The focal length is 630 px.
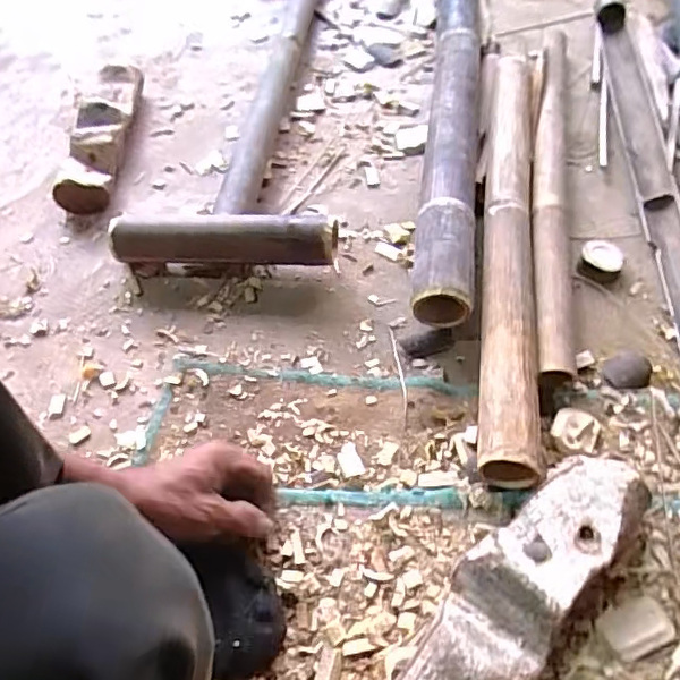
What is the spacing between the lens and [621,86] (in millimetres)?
907

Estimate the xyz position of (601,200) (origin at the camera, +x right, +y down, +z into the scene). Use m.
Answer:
(0.323, -0.173, 0.780)

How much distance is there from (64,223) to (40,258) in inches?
2.46

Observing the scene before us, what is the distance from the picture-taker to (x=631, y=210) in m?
0.76

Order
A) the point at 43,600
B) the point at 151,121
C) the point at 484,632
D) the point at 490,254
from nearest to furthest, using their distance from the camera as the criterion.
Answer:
the point at 43,600
the point at 484,632
the point at 490,254
the point at 151,121

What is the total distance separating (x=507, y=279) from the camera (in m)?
0.64

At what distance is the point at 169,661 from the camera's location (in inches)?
8.39

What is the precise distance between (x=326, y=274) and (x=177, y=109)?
0.41 meters

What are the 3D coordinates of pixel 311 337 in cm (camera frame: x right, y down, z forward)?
(-3.1, -0.3, 68.7)

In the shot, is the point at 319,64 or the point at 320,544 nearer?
the point at 320,544

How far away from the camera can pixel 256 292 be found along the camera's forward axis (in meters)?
0.73

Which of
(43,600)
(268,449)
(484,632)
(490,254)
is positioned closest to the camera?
(43,600)

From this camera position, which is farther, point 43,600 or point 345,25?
point 345,25

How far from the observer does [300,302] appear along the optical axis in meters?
0.72

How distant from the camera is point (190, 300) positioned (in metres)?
0.72

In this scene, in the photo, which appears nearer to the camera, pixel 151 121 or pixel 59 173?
pixel 59 173

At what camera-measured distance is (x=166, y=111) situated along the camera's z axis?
0.95 meters

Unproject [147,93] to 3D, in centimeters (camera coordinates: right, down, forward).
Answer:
(-30.6, -39.3, 100.5)

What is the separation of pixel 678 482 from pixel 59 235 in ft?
2.45

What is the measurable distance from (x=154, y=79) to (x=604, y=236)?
0.73 m

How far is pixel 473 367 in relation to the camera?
2.172ft

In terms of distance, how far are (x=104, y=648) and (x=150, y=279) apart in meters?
0.59

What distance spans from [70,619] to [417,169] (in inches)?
29.22
